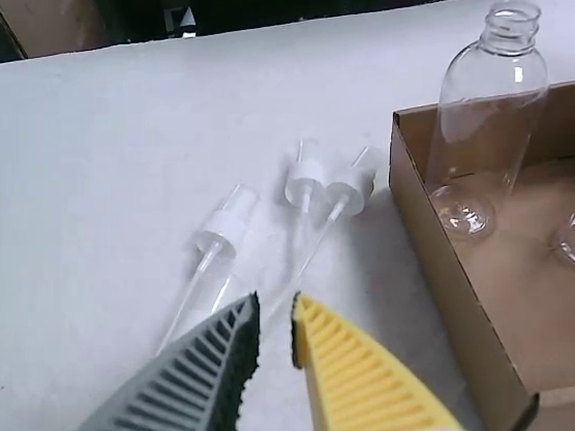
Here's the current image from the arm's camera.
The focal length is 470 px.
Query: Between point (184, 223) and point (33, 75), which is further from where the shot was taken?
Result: point (33, 75)
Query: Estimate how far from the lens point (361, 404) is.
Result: 85mm
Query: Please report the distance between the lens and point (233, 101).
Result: 362mm
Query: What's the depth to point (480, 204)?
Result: 242mm
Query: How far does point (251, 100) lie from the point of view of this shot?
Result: 361mm
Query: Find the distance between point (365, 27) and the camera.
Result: 424mm
